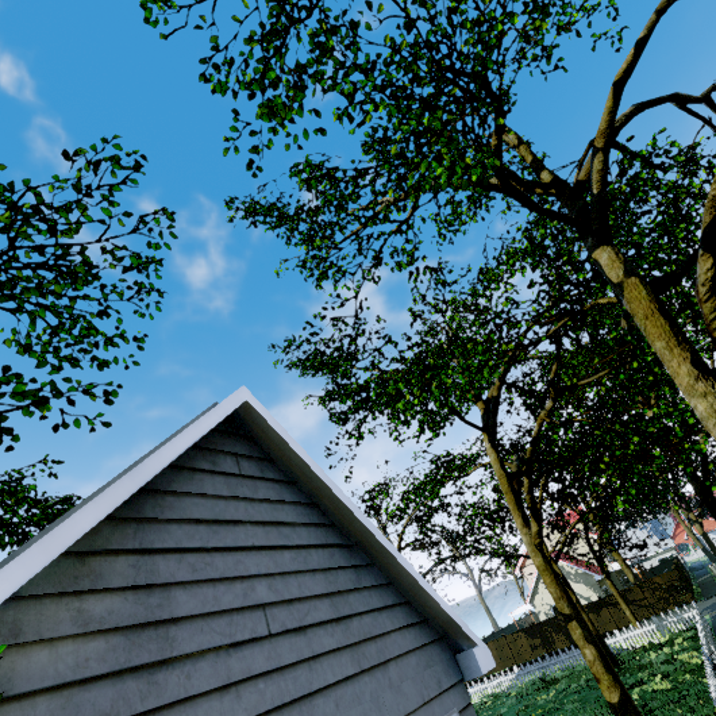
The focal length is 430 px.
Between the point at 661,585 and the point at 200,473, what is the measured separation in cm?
3781

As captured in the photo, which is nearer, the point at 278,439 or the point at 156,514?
the point at 156,514

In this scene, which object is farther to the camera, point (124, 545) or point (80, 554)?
point (124, 545)

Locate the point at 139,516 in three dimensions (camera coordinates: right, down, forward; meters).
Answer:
(-1.68, 1.24, 3.37)

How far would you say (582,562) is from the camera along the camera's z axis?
125 feet

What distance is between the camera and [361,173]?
7442 mm

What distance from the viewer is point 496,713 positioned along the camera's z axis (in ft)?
60.8

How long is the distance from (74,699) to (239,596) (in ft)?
4.33

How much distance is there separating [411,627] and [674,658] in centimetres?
1788

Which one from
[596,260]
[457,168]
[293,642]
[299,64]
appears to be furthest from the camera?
[596,260]

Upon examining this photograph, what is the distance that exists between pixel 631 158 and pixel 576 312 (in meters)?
2.83

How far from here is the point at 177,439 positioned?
3719 mm

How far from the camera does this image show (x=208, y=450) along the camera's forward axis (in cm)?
433

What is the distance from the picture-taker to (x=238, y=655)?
329 centimetres

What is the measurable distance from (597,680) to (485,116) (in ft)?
42.4

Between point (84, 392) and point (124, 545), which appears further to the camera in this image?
point (124, 545)

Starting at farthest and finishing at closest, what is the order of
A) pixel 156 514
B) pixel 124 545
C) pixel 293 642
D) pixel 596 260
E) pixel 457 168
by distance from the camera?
pixel 596 260 > pixel 457 168 > pixel 293 642 > pixel 156 514 > pixel 124 545

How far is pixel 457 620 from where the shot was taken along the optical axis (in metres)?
5.41

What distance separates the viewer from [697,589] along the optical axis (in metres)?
32.5

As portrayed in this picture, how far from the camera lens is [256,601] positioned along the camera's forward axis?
368 centimetres

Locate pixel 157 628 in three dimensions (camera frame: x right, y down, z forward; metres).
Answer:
(-1.39, 1.89, 2.98)

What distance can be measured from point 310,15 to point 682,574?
44157 mm

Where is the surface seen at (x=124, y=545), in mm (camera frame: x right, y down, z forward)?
(-1684, 1370, 3155)
